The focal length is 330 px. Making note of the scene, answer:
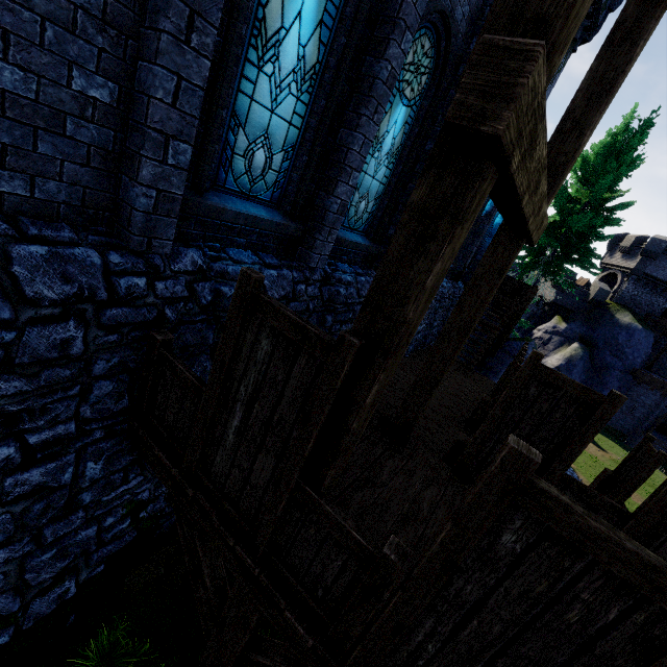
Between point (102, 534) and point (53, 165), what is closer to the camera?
point (53, 165)

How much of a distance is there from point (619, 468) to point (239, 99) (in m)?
10.2

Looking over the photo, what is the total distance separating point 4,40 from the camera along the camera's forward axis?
236 centimetres

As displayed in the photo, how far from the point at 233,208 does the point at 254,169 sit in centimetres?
69

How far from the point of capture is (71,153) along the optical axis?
2.95 m

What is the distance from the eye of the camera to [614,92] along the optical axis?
139 inches

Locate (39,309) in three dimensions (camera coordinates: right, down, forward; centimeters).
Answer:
(-244, -20, 276)

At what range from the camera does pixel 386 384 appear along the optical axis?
2334mm

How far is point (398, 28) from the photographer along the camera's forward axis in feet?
15.2

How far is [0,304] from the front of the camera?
99.2 inches

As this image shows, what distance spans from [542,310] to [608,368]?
912 centimetres

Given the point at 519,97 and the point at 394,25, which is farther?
the point at 394,25

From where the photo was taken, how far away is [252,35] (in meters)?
3.68

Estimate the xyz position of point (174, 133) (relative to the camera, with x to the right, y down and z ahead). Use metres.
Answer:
(-1.48, -1.86, 3.10)

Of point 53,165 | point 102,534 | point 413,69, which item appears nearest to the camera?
point 53,165

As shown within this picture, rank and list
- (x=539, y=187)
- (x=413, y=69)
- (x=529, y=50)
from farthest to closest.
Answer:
1. (x=413, y=69)
2. (x=539, y=187)
3. (x=529, y=50)

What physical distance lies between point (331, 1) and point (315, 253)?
3.22m

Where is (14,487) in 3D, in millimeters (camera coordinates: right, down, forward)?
(-2924, 1407, 3053)

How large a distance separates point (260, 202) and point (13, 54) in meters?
2.79

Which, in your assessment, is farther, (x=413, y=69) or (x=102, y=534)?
(x=413, y=69)

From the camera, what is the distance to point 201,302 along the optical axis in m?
4.11

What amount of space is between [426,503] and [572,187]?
28982mm

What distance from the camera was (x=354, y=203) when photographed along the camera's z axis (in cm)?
678
